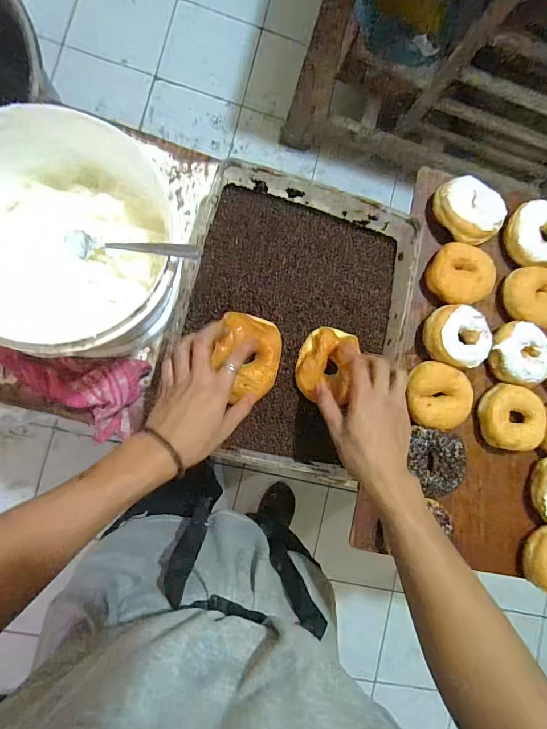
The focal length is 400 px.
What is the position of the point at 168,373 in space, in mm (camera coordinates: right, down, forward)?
(-116, 10, 443)

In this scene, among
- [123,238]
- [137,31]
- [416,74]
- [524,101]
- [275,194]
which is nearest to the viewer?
[123,238]

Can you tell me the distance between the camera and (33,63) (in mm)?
646

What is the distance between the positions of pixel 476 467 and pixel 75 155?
659 mm

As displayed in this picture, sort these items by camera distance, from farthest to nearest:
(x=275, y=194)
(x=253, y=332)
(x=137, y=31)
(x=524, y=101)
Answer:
1. (x=137, y=31)
2. (x=524, y=101)
3. (x=275, y=194)
4. (x=253, y=332)

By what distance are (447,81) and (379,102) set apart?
194 millimetres

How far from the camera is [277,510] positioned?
135.7cm

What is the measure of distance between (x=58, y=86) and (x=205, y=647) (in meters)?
1.635

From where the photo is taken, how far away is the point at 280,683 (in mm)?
265

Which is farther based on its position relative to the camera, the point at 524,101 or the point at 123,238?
the point at 524,101

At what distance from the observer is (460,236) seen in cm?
58.5

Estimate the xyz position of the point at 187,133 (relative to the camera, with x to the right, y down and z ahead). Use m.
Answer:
(-0.307, -0.821, 1.430)

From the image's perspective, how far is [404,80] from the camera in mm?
1184

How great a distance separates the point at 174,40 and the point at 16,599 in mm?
1810

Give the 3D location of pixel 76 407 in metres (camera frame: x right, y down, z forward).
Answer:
(-0.246, 0.054, 0.502)

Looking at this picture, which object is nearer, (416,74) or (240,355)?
(240,355)

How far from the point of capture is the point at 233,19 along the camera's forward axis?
1521 mm

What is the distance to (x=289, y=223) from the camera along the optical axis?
54.7 cm

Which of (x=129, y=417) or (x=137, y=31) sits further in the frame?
(x=137, y=31)

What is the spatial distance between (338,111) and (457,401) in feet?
3.811

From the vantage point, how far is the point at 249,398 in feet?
1.539

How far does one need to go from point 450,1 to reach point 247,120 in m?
0.717

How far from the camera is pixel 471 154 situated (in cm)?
140.3
